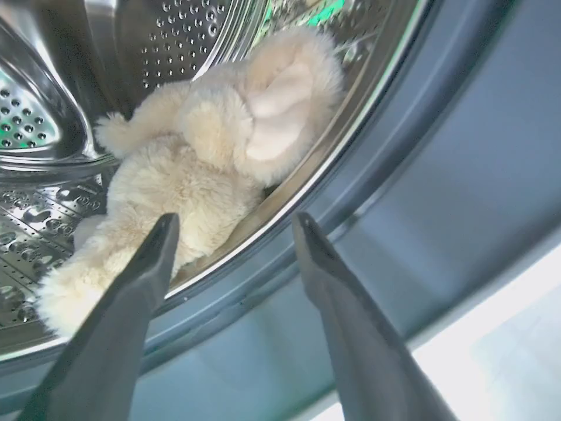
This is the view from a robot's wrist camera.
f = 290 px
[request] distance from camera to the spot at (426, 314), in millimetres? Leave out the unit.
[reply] 133
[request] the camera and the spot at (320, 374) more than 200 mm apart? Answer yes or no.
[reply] no
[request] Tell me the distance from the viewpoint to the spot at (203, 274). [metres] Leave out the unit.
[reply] 0.181
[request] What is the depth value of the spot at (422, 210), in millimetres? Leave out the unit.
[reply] 145
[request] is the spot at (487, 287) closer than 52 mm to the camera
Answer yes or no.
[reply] no
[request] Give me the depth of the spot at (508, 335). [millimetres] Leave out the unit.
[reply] 204
